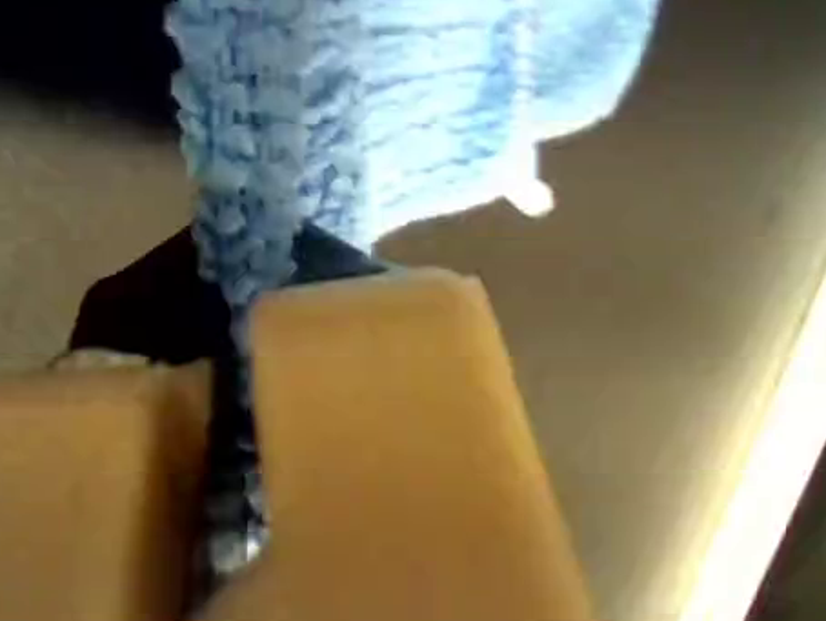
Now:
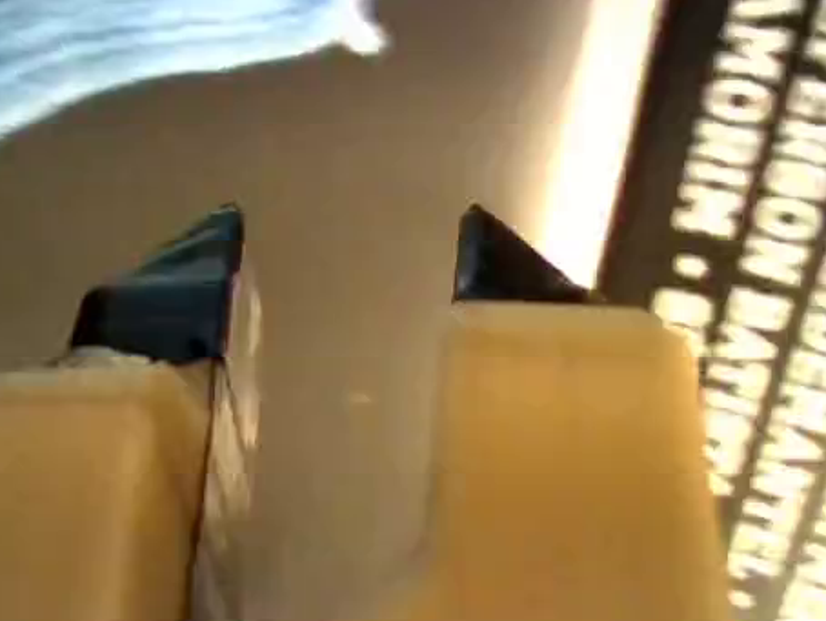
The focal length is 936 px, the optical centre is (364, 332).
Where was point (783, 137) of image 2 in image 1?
out of view
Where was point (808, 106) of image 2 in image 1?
out of view
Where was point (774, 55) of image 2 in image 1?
out of view
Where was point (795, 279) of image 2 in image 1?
out of view
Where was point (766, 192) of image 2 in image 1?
out of view
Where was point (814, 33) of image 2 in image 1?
out of view
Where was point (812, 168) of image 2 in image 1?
out of view
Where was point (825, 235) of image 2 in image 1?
out of view
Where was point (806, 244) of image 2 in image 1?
out of view
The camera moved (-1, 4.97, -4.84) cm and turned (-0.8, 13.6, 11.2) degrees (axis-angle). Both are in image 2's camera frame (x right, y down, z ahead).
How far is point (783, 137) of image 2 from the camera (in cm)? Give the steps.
Same point in image 1: out of view, so can't triangulate
Estimated depth ~ 51.6 cm
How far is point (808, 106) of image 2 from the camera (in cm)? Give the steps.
Same point in image 1: out of view, so can't triangulate
Estimated depth ~ 50.4 cm
